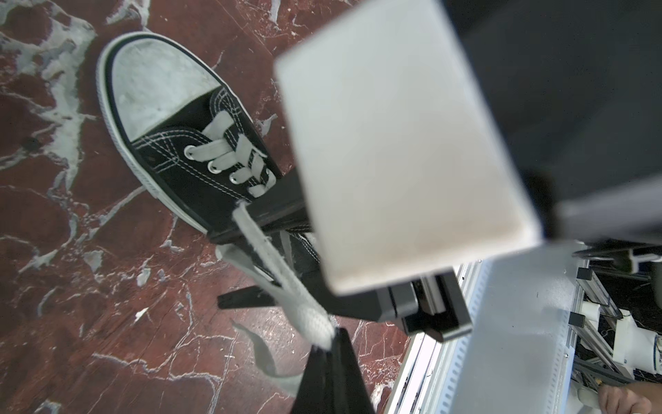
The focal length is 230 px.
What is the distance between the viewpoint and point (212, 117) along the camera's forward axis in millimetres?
167

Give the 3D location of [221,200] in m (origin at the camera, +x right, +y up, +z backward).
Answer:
(-0.085, 0.004, -0.182)

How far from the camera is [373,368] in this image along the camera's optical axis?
289 millimetres

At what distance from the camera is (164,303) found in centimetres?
18.4

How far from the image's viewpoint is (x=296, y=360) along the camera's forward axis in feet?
0.782

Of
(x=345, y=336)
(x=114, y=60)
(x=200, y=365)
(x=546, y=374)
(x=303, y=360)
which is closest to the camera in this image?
(x=345, y=336)

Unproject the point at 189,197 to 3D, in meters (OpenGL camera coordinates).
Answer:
(-0.104, 0.006, -0.172)

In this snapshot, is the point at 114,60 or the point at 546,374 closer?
the point at 114,60

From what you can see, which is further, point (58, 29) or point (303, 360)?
point (303, 360)

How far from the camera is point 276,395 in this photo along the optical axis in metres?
0.227

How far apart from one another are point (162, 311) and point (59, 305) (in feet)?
0.193

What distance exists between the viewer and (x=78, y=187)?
0.161 m

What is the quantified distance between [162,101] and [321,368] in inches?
6.92

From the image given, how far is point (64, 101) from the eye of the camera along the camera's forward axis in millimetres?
158

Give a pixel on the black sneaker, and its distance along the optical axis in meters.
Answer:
(200, 178), 0.174 meters

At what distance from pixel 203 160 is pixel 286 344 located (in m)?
0.180

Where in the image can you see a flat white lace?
(272,262)

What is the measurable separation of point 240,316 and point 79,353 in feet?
0.347

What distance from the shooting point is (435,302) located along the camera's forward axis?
0.095 metres
